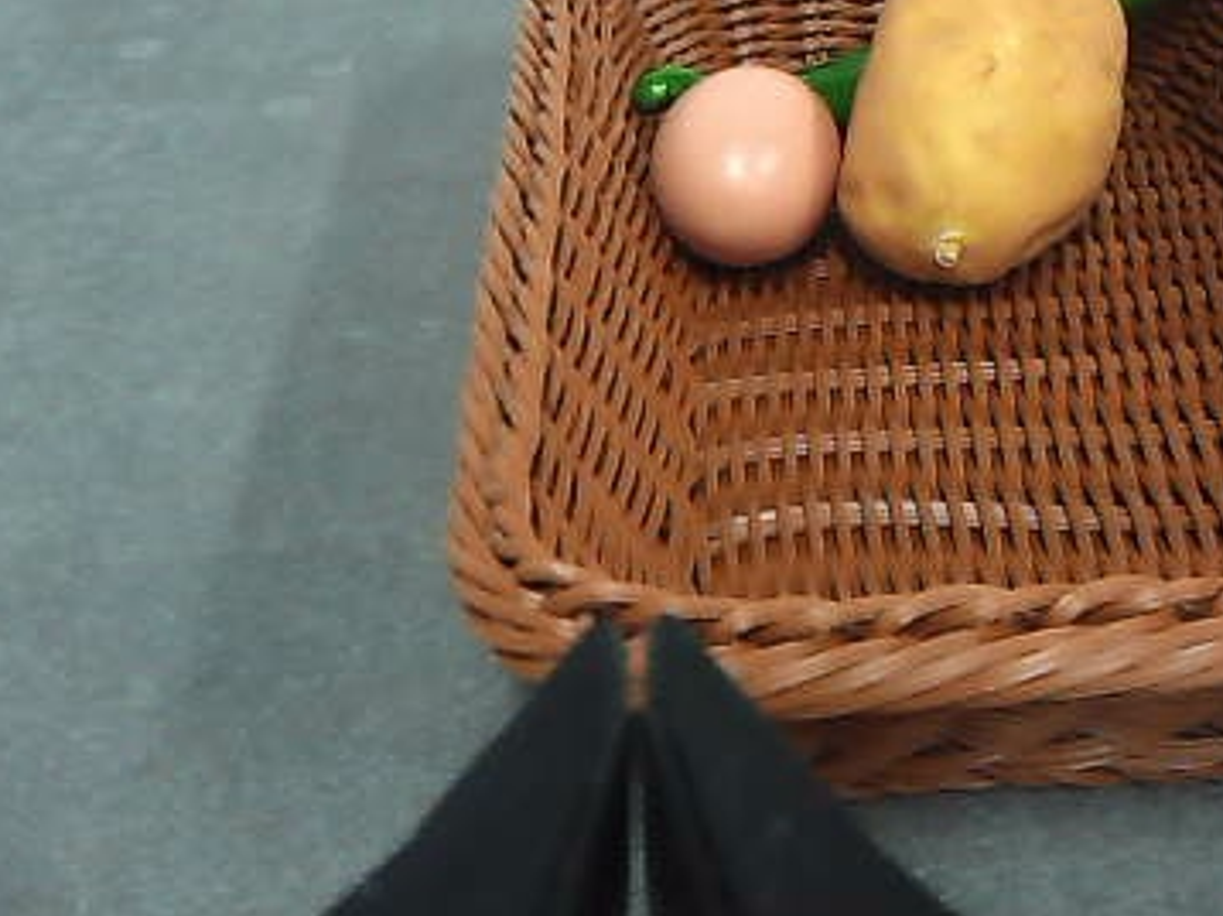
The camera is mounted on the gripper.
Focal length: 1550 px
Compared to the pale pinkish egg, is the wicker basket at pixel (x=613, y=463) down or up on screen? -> Down.
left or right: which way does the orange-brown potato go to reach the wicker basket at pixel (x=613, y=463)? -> Left.
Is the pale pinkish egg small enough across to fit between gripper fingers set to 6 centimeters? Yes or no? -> Yes.
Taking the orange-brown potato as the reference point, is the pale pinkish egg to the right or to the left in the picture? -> Left.
